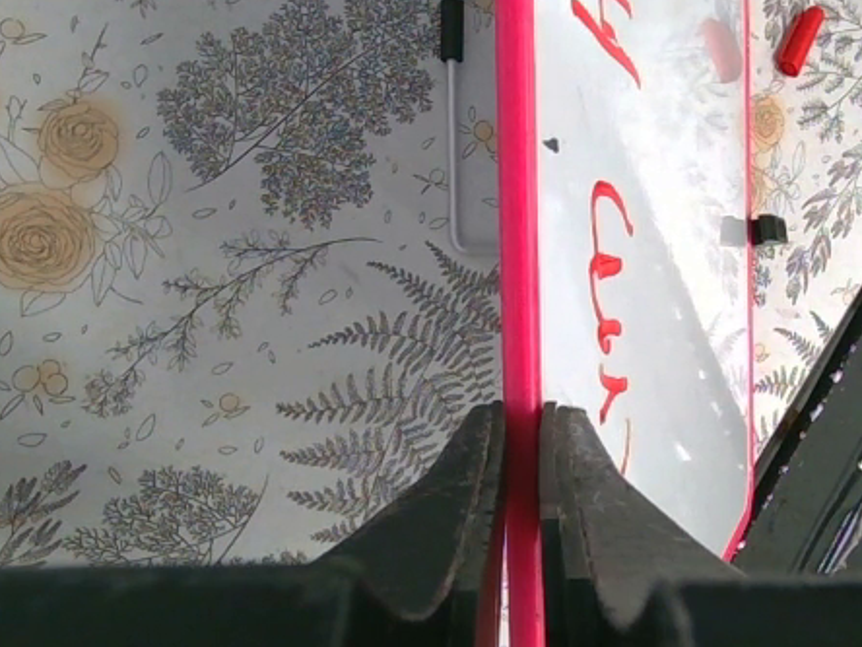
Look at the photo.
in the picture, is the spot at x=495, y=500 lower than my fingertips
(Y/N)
Y
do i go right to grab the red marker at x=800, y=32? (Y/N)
Y
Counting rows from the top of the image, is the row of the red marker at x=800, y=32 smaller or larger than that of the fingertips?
smaller
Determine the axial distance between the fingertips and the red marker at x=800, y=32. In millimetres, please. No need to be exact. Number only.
338
